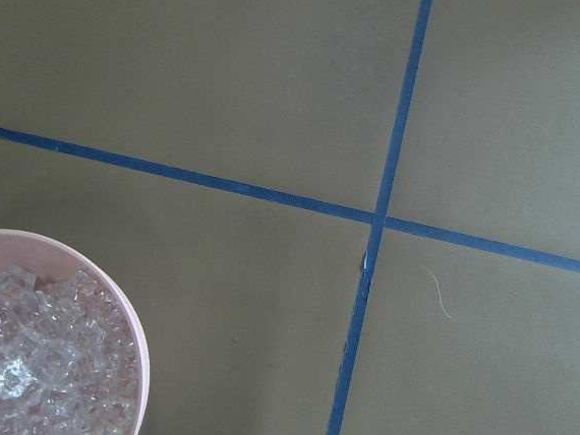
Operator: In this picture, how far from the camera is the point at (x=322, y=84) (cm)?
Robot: 42 cm
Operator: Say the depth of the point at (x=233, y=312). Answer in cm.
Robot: 39 cm
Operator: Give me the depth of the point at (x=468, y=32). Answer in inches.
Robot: 17 in
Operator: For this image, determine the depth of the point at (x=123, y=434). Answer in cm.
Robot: 33 cm
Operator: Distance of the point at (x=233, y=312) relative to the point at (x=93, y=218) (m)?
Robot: 0.15 m
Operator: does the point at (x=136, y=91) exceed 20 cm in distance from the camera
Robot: Yes
